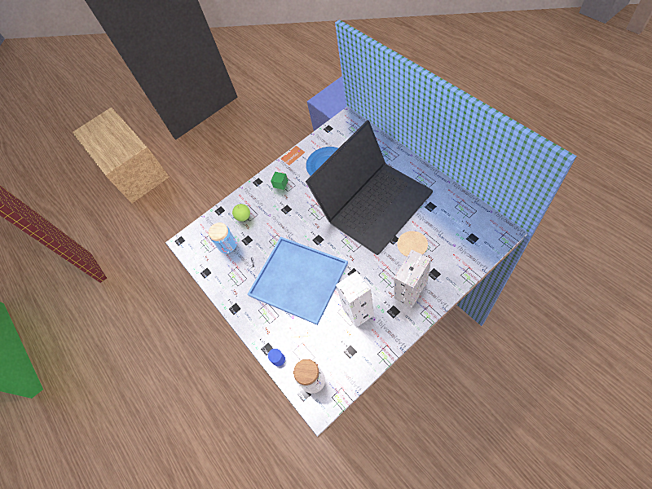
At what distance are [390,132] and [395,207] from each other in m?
0.339

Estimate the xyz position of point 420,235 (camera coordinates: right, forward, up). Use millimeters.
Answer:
(314, 1426, 29)

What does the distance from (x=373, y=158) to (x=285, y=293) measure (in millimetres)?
573

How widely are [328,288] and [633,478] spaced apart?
158.3cm

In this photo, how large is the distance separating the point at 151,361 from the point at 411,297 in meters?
1.701

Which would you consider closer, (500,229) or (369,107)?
(500,229)

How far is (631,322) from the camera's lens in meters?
2.089

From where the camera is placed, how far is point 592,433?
188.7 cm

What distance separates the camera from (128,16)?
241.4cm

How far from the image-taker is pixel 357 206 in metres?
1.507

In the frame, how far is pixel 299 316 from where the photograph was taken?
4.392 feet

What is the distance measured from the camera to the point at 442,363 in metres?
2.120

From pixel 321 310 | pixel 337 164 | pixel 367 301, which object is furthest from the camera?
pixel 337 164

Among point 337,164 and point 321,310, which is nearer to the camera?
point 321,310

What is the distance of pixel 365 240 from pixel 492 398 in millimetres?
1140

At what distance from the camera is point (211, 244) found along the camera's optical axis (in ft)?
5.027

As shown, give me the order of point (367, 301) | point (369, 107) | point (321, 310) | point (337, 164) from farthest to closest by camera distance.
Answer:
point (369, 107), point (337, 164), point (321, 310), point (367, 301)

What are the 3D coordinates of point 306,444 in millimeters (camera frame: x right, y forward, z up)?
(-95, 2031, -949)

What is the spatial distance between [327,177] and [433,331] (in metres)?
1.173

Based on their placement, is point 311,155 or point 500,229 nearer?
point 500,229

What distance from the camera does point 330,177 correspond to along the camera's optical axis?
4.669ft

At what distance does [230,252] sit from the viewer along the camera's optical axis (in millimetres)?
1498

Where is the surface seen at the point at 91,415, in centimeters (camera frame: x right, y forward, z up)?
(-122.9, 224.5, -89.6)
